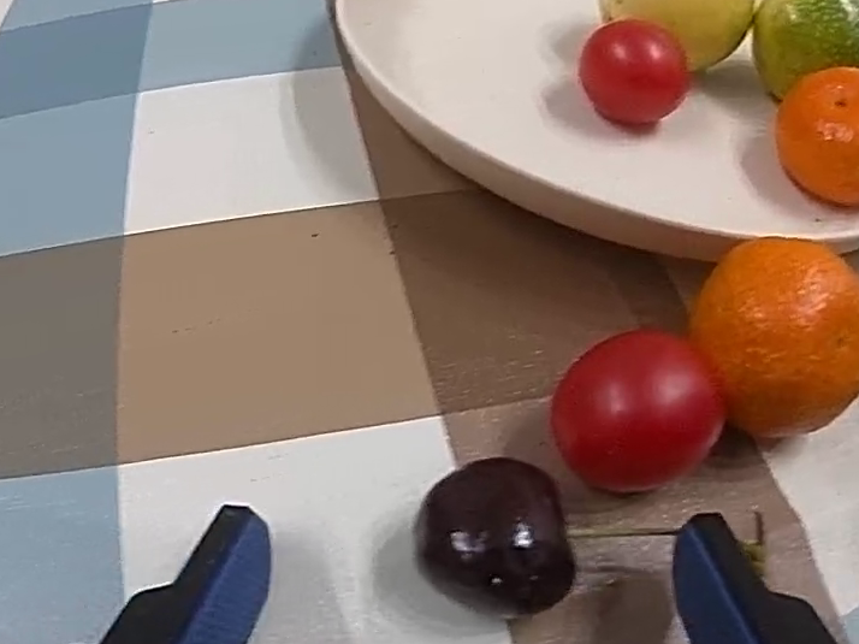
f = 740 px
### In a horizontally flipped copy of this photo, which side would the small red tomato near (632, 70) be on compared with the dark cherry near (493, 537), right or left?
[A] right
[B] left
[B] left

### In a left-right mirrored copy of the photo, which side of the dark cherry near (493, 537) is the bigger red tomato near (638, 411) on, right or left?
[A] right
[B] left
[B] left

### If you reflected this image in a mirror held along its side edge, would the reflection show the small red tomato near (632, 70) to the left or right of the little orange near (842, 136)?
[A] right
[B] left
[A] right

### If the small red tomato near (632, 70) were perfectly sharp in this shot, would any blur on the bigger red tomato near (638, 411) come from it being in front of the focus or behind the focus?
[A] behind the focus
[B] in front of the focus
[B] in front of the focus

